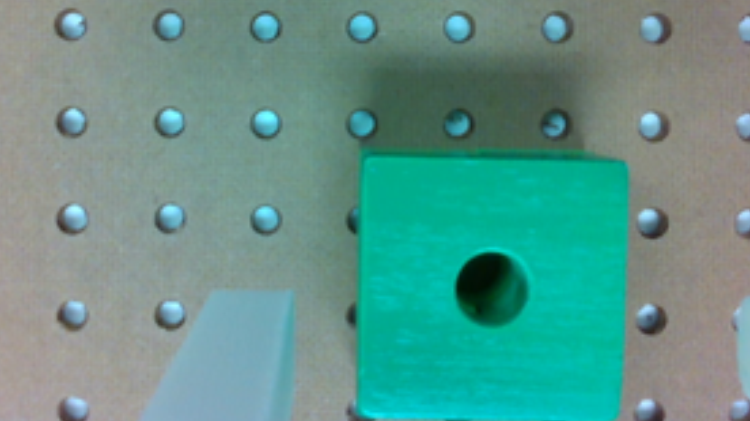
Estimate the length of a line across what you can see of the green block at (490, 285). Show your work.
Actual span ≈ 5.7 cm
Edge pixels: (360, 282), (624, 289)
Span in the image = √((624 - 360)² + (289 - 282)²) = 264 px
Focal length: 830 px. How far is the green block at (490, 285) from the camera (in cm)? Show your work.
Depth = focal length · actual span / span in the image = 830 · 5.7 / 264 = 17.9 cm
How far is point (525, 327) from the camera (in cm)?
18.1
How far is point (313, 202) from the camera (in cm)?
21.1
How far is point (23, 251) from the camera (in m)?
0.211
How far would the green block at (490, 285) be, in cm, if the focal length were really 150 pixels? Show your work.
Depth = focal length · actual span / span in the image = 150 · 5.7 / 264 = 3.2 cm
